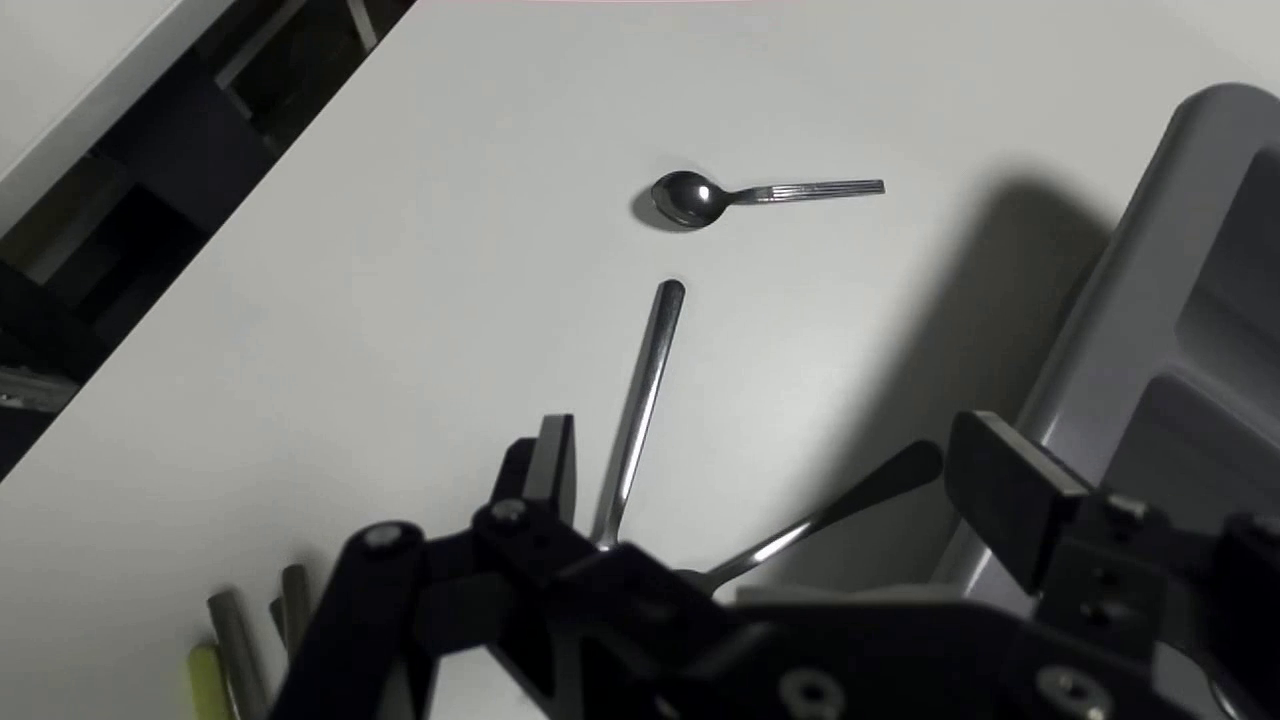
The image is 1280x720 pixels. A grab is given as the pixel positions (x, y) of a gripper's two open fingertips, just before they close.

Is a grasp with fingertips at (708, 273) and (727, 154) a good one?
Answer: No

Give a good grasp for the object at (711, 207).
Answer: [[685, 248], [694, 162]]

